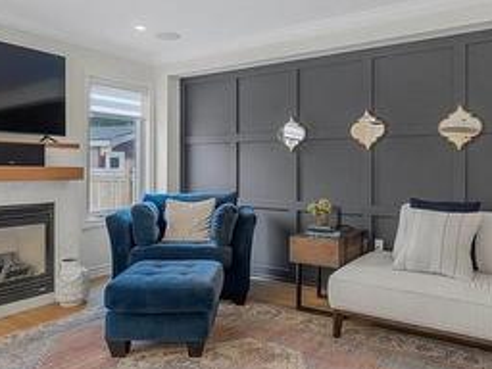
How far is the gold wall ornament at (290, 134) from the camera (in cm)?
395.1
